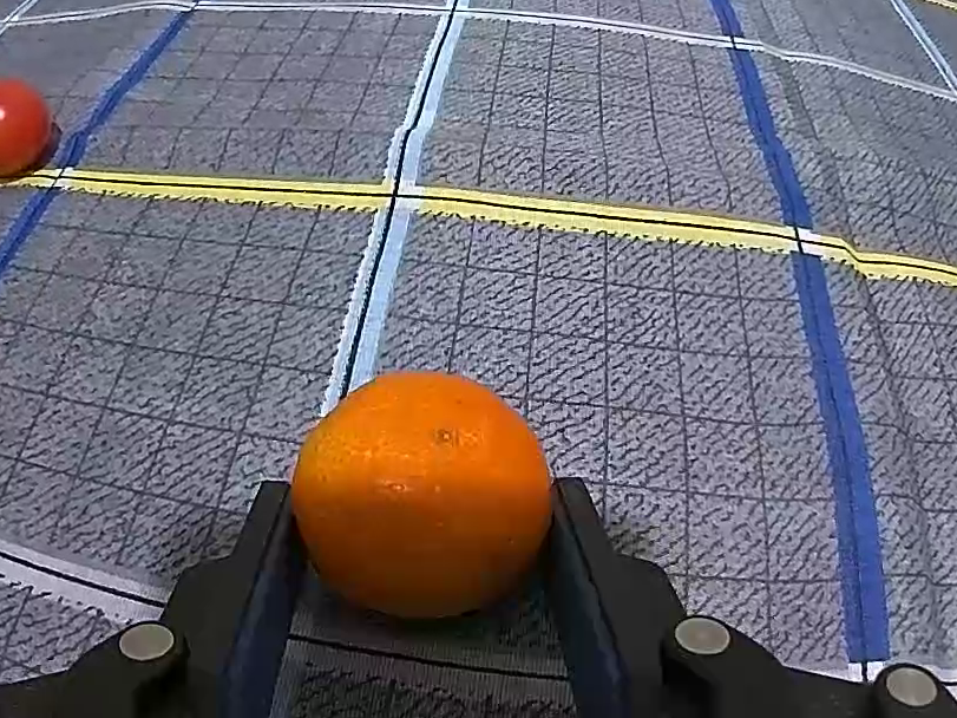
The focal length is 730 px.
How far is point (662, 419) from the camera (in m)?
0.138
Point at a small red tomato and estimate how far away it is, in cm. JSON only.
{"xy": [0, 118], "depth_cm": 18.3}
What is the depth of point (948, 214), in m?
0.175
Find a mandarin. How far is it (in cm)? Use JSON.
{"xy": [420, 485], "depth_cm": 9.9}
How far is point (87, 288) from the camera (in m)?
0.167
